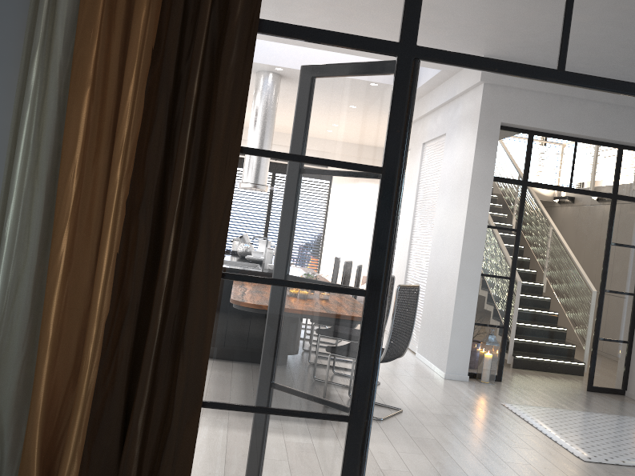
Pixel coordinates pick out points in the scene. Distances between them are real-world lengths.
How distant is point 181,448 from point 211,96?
4.02 feet

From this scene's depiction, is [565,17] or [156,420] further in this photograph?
[565,17]

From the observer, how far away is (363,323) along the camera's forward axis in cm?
293

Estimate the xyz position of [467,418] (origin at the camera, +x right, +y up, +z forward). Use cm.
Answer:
(120, -145, 568)

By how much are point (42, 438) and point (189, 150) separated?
111 centimetres

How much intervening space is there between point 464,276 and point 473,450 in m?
2.73

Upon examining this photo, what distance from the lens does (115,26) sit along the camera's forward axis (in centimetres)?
252

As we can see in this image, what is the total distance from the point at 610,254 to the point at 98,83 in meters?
6.50

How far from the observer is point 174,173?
2485 millimetres

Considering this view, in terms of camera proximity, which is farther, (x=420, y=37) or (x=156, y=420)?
(x=420, y=37)

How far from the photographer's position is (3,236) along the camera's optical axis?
2452 mm

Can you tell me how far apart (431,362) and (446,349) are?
1.76 ft

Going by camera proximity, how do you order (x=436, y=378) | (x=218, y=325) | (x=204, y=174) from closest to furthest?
(x=204, y=174) → (x=218, y=325) → (x=436, y=378)

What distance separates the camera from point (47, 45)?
2.53 m

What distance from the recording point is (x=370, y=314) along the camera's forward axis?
9.63 feet

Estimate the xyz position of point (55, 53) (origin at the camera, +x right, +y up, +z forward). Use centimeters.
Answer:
(-92, 65, 251)

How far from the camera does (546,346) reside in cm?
890

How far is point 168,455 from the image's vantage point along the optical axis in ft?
8.04

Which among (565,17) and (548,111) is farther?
(548,111)

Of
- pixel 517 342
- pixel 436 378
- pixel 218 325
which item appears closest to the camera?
pixel 218 325

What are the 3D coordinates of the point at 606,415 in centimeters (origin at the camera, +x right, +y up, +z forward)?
(262, -161, 640)

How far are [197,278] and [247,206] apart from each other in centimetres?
50

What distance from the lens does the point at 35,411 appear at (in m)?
2.44
